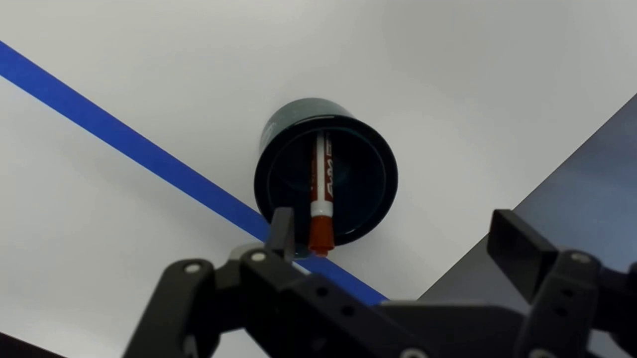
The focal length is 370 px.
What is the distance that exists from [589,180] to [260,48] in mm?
1119

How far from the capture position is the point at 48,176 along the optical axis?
0.32 m

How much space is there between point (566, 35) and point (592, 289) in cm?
33.2

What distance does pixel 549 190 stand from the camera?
3.717ft

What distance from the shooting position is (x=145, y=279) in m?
0.37

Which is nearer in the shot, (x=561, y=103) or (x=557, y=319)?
(x=557, y=319)

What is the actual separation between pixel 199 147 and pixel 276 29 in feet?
0.40

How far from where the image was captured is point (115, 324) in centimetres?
38.9

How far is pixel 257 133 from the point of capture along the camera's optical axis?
0.33 m

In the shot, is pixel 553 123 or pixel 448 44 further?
pixel 553 123

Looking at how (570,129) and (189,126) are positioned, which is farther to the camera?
(570,129)

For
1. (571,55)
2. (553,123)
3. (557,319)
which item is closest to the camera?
(557,319)

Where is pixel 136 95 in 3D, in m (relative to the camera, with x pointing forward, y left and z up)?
(0.303, 0.153, 0.070)

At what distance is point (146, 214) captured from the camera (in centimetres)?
34.6

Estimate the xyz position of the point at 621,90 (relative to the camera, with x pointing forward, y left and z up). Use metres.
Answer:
(0.369, -0.304, 0.091)

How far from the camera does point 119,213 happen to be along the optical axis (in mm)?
341

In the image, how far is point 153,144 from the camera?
12.66 inches

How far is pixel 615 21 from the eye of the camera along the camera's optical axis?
338 millimetres

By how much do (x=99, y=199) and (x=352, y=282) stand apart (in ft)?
0.88

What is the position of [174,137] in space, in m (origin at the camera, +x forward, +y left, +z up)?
(0.322, 0.128, 0.038)

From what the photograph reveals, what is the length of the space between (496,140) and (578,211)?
2.826ft

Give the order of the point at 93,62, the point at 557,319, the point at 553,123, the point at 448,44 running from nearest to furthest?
1. the point at 557,319
2. the point at 93,62
3. the point at 448,44
4. the point at 553,123

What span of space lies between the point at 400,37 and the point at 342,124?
125 mm
